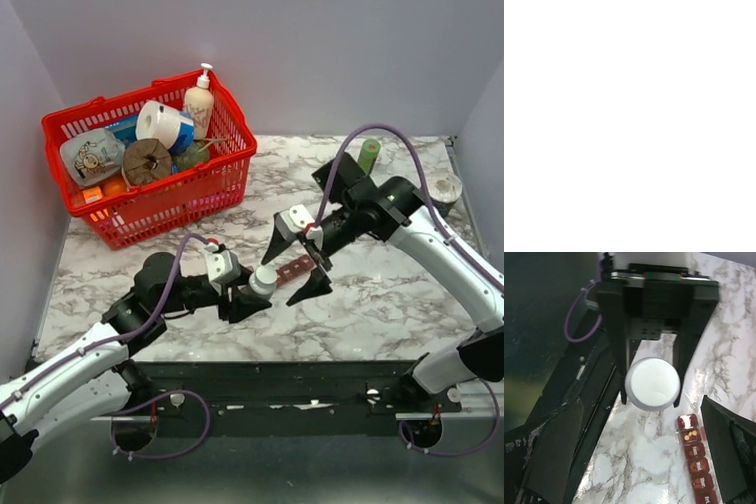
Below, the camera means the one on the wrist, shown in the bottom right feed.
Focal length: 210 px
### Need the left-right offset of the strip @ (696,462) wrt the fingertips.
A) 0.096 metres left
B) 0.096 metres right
B

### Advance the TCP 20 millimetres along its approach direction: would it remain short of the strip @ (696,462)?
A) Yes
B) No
A

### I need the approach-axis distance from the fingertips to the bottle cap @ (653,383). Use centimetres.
2.2 centimetres

